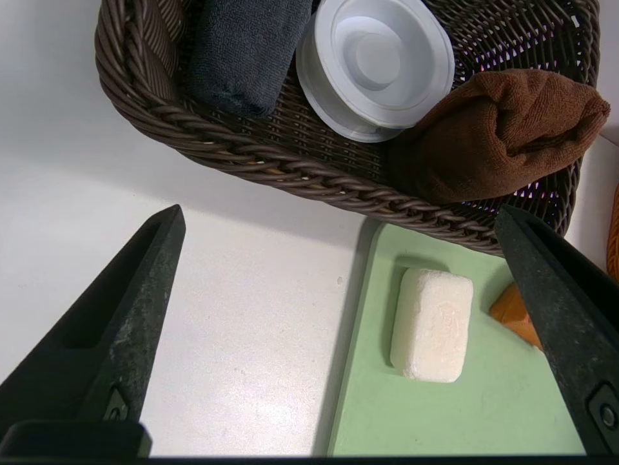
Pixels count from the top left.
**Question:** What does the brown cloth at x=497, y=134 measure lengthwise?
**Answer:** 5.2 inches.

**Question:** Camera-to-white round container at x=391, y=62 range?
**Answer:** 11.4 inches.

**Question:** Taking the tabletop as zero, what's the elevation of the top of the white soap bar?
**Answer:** 1.2 inches.

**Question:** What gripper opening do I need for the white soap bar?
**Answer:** 2.4 inches.

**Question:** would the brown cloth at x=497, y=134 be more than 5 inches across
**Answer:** No.

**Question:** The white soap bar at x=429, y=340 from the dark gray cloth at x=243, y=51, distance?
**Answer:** 9.4 inches.

